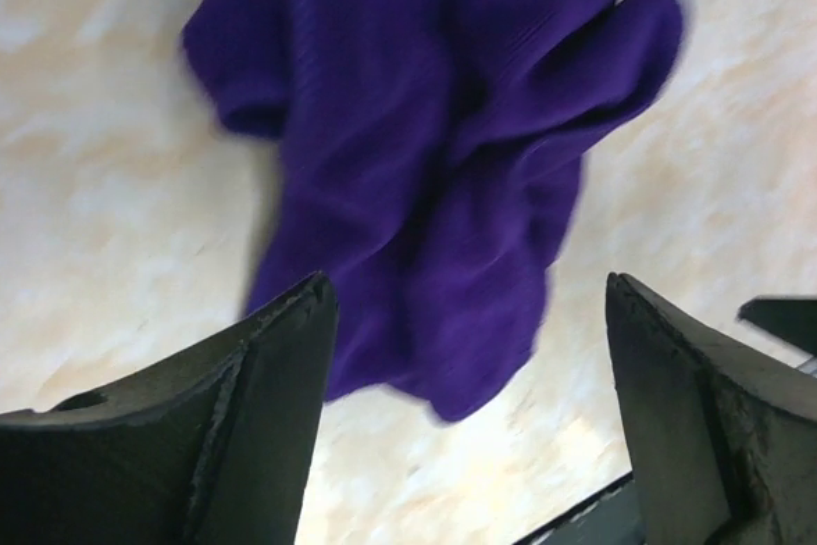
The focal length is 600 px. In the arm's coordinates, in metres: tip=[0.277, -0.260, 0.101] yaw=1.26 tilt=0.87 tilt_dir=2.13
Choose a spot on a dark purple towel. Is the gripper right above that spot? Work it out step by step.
Dark purple towel: pixel (421, 45)
Spot straight below the gripper: (368, 239)
Gap right in the image ≈ 0.009 m
Gap up in the image ≈ 0.059 m
Image right, in the arm's axes = (cos(yaw), sin(yaw)) = (cos(1.26), sin(1.26)) = (0.306, 0.952)
Image up, in the arm's axes = (-sin(yaw), cos(yaw)) = (-0.952, 0.306)
Move = gap right * image right + gap up * image up = 0.009 * (0.306, 0.952) + 0.059 * (-0.952, 0.306) = (-0.053, 0.027) m
New position = tip + move = (0.277, -0.260) + (-0.053, 0.027) = (0.224, -0.233) m
Length of the move = sqrt((-0.053)^2 + 0.027^2) = 0.059 m
Lined up (within 0.02 m)? 0.059 >= 0.02, so no
